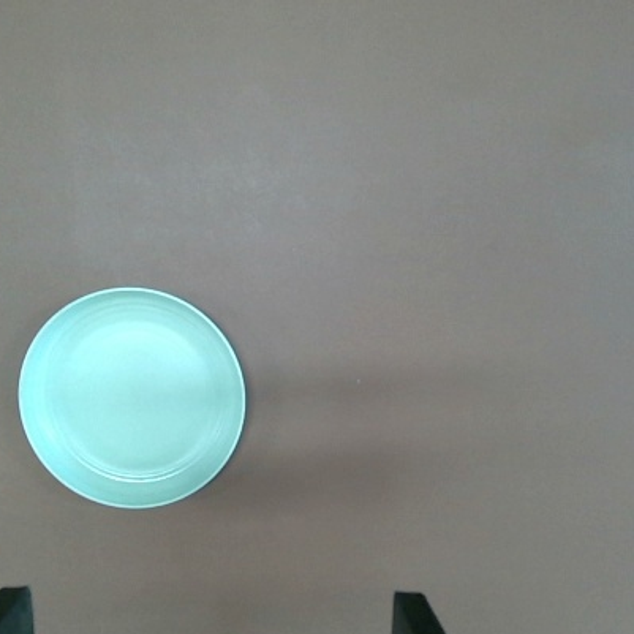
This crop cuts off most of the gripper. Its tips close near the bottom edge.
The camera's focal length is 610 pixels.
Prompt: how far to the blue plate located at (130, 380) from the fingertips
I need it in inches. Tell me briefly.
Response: Distance from the fingertips to the blue plate: 16.1 in.

